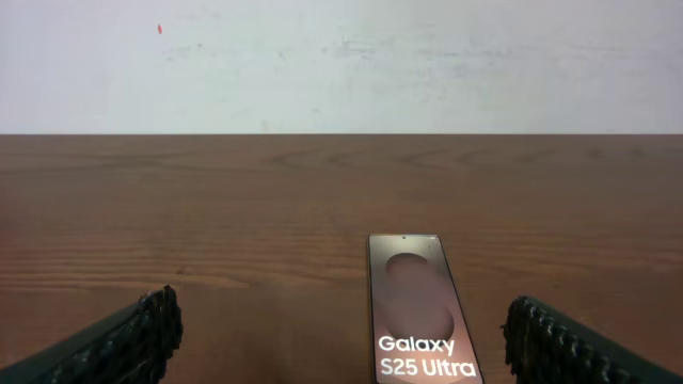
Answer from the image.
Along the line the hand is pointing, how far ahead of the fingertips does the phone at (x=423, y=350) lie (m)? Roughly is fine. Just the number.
0.11
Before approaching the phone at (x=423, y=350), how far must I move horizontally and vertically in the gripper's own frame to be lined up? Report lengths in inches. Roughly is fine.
right by 2 and down by 6
